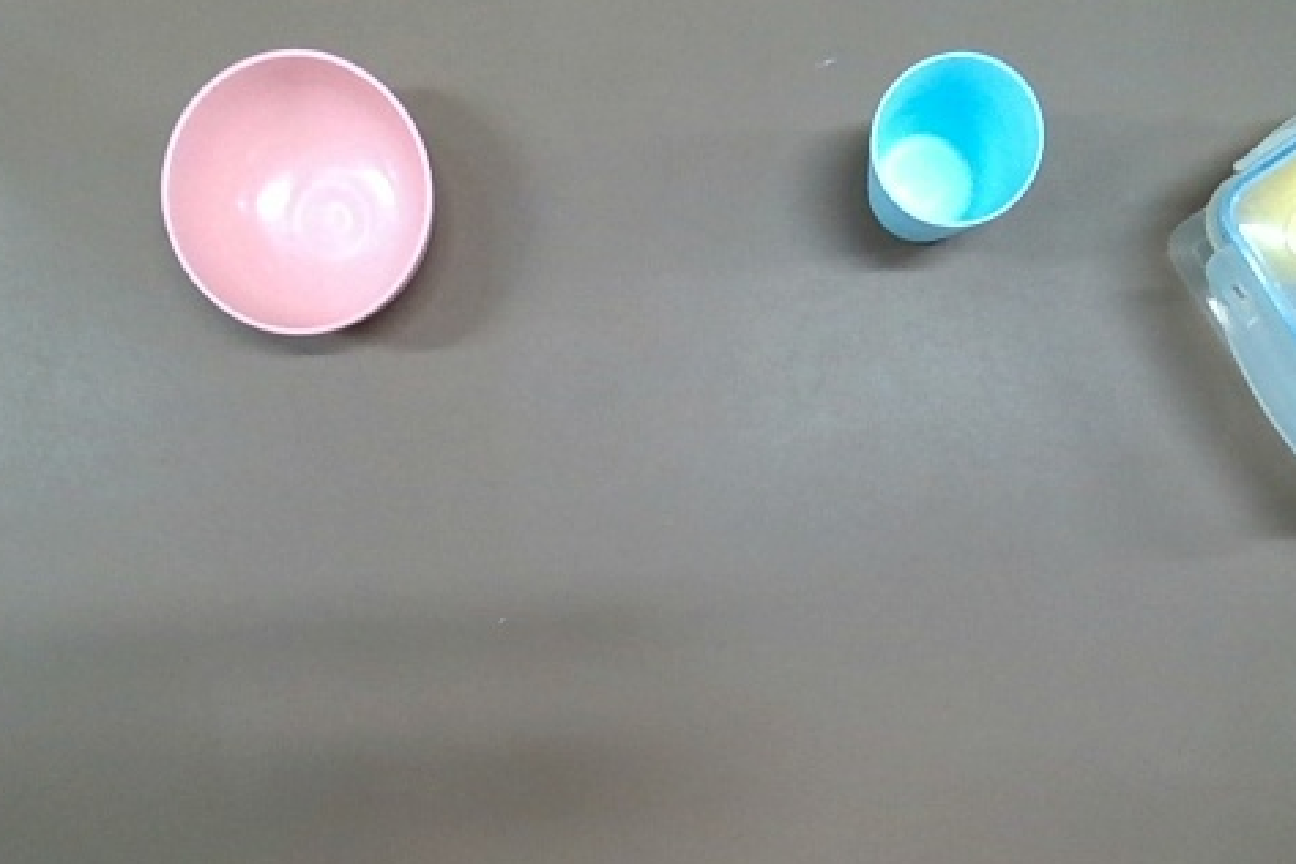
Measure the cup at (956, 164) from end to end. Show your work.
Real size ≈ 8.7 cm
Edge pixels: (956, 53), (956, 231)
Size in the image = 231 - 53 = 178 px
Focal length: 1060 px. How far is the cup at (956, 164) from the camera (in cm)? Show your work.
Distance = focal length · real size / size in the image = 1060 · 8.7 / 178 = 51.8 cm
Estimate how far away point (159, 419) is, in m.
0.59
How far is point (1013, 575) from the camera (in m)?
0.57
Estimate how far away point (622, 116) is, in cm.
55.7
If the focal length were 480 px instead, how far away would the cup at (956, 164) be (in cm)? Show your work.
Distance = focal length · real size / size in the image = 480 · 8.7 / 178 = 23.5 cm
